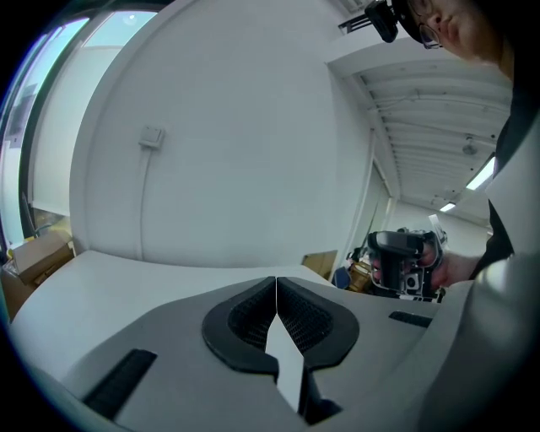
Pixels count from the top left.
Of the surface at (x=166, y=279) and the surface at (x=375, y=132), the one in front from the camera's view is the surface at (x=166, y=279).
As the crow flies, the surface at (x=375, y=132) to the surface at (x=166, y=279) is 253.2 cm.
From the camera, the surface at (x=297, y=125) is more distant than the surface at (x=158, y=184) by 27.1 cm.
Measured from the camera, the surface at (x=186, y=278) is 41.6 cm away.
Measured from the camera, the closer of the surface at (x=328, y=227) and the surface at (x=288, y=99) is the surface at (x=288, y=99).
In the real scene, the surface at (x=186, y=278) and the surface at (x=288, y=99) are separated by 104.5 cm, point to point.
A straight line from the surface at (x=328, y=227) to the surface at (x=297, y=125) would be 89.3 cm long.
